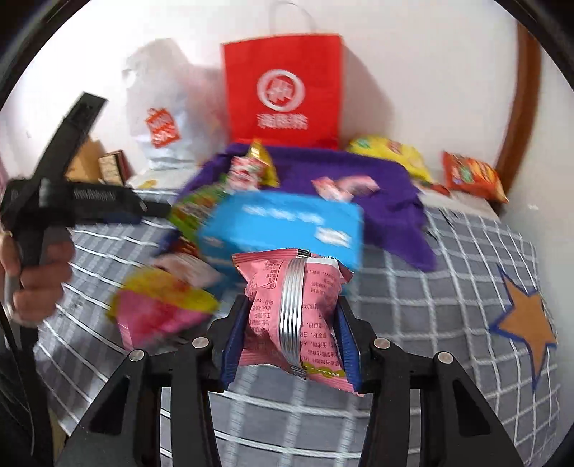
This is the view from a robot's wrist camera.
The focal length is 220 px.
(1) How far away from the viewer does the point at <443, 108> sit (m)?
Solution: ~0.350 meters
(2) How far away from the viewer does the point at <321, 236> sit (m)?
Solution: ~0.193 meters
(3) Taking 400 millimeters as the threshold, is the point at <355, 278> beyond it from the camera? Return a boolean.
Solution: false
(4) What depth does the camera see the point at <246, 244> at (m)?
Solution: ~0.195 meters
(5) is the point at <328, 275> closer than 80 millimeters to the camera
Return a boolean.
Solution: false
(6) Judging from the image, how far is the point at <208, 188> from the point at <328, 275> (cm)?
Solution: ~19.3 centimeters
